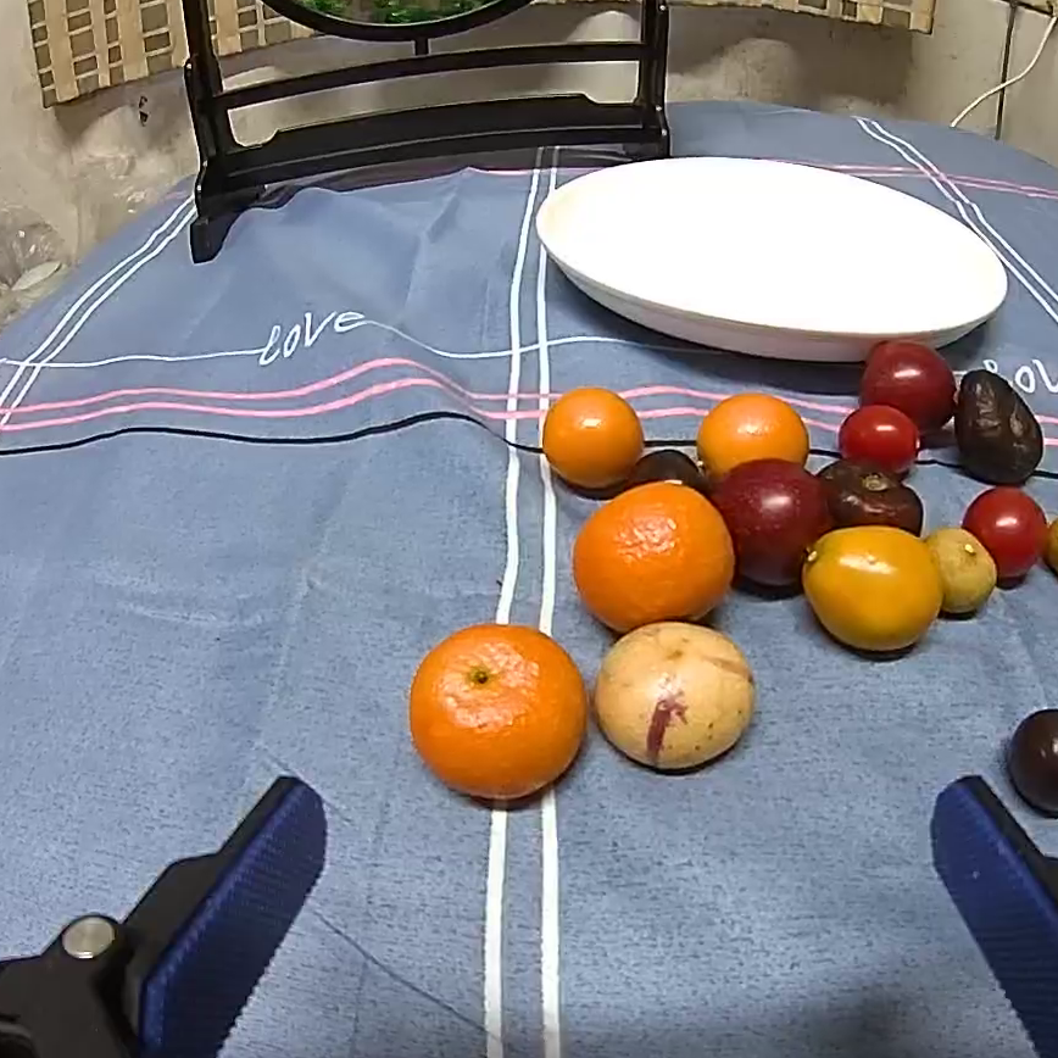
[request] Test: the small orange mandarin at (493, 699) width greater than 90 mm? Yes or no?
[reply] no
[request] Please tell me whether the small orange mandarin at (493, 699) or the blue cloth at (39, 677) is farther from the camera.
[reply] the blue cloth
